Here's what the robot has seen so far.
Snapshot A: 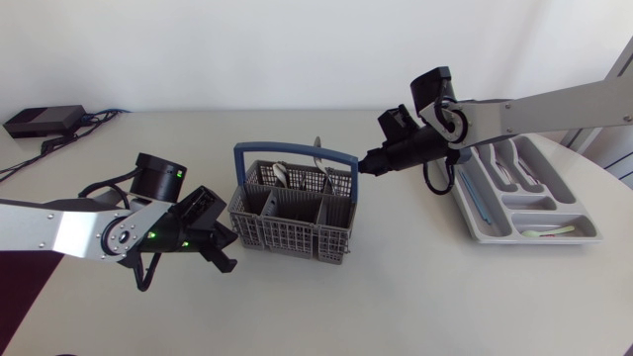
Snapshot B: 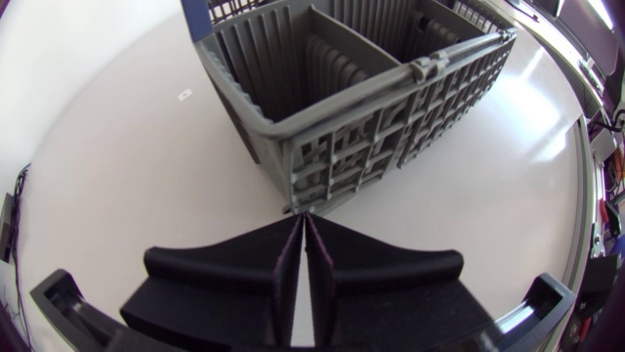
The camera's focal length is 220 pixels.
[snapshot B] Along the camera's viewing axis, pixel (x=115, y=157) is 20 centimeters out.
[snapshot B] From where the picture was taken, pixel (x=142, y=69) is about 29 centimeters away.
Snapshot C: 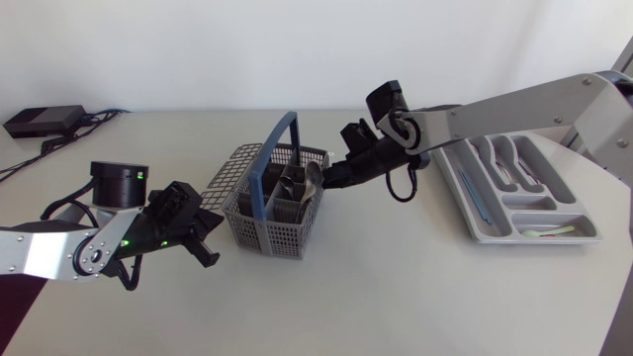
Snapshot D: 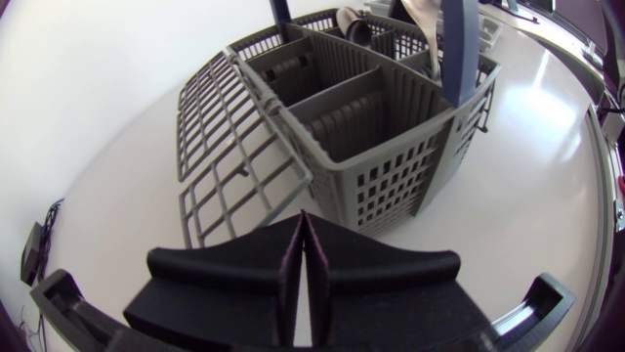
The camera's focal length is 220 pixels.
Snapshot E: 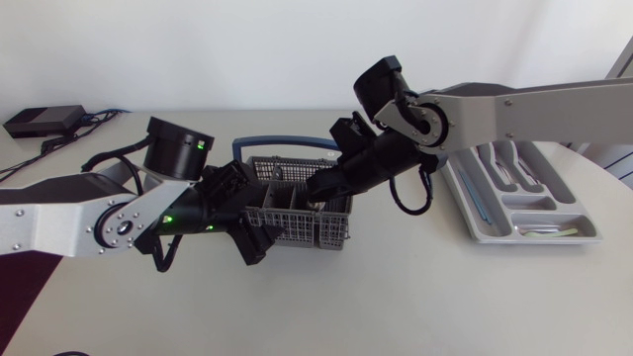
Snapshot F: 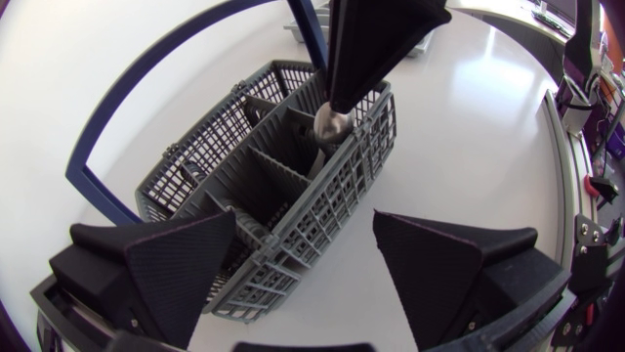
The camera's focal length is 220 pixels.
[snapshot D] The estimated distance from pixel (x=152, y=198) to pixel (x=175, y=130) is 15 centimeters.
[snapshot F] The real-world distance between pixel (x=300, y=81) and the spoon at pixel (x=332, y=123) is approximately 12 centimeters.
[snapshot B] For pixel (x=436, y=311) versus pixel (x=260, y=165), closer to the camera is pixel (x=436, y=311).
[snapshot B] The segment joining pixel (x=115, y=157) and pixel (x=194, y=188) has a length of 14 centimeters.
